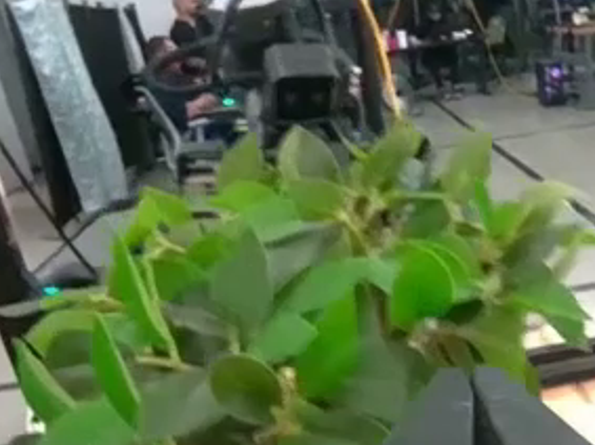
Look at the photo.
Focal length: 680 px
- farthest of the spot at pixel (415, 227) and the spot at pixel (463, 7): The spot at pixel (463, 7).
- greater camera distance (the spot at pixel (583, 147), the spot at pixel (524, 227)): The spot at pixel (583, 147).
- nearer to lens (the spot at pixel (398, 324) / the spot at pixel (247, 34)): The spot at pixel (398, 324).
- the spot at pixel (501, 330) distance from viewpoint: 0.221 metres.
